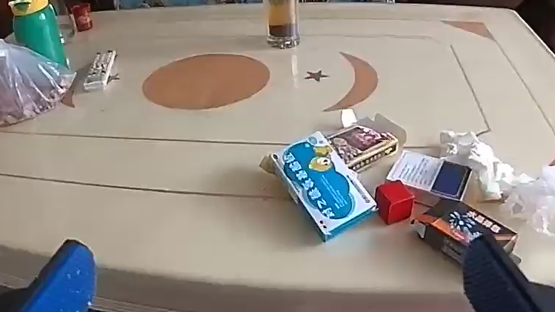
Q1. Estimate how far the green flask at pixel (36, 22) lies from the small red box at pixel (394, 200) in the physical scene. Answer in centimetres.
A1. approx. 63.6 centimetres

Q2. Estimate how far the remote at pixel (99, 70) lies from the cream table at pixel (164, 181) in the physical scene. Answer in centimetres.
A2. approx. 34.2 centimetres

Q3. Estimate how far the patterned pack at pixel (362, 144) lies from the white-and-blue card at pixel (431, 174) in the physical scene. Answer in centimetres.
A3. approx. 9.3 centimetres

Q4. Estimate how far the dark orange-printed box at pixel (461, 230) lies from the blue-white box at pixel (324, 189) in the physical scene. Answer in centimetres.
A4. approx. 14.0 centimetres

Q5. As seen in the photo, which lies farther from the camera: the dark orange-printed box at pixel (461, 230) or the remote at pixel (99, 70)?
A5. the remote

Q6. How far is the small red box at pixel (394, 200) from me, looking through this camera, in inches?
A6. approx. 17.0 inches

